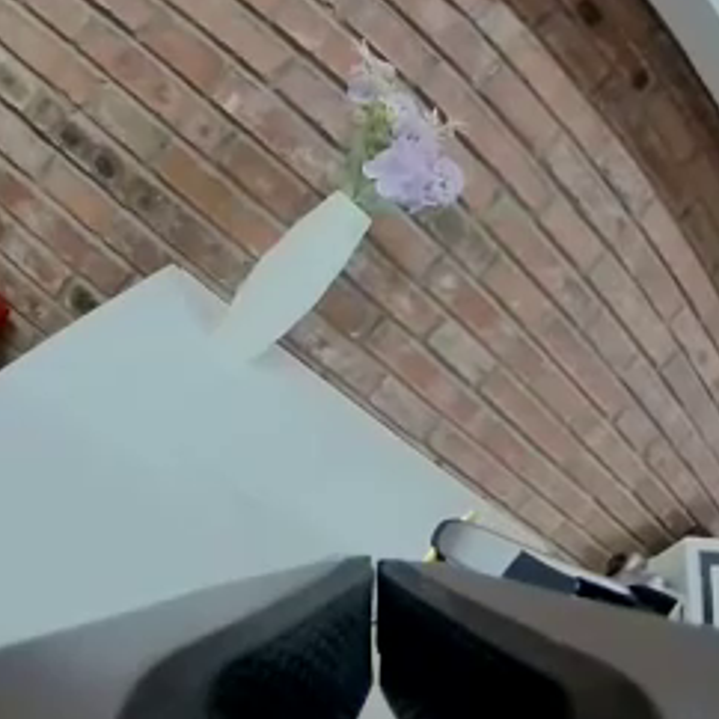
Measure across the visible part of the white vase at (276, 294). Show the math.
Actual size: about 21.2 cm
Opposite edges: (229, 352), (352, 203)
Size in pixels = sqrt((352 - 229)^2 + (352 - 203)^2) = 193 px
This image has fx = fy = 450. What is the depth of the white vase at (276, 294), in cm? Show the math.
Depth = focal length * actual size / size in pixels = 450 * 21.2 / 193 = 49.4 cm
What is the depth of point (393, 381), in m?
0.67
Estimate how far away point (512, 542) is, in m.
0.23
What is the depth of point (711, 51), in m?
0.45
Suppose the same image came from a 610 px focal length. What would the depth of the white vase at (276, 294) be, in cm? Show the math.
Depth = focal length * actual size / size in pixels = 610 * 21.2 / 193 = 67.0 cm
